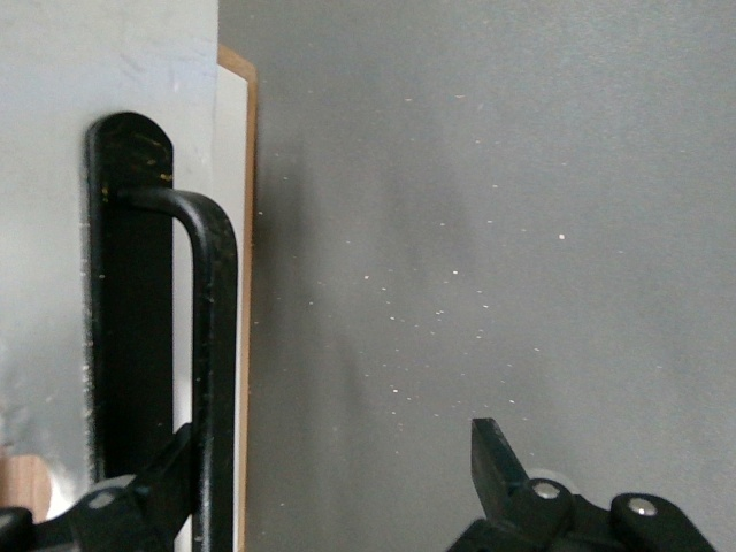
For this image, determine the depth of the handle near (207,345). -> 4.7 in
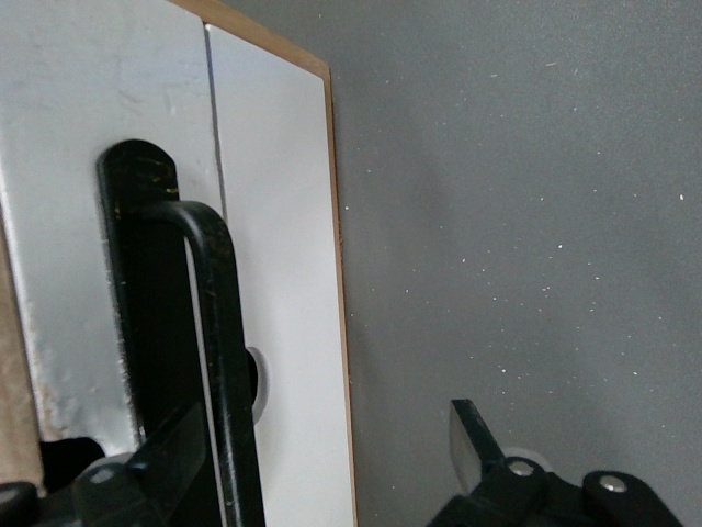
For this image, determine the depth of the surface at (445,109). -> 9.9 in
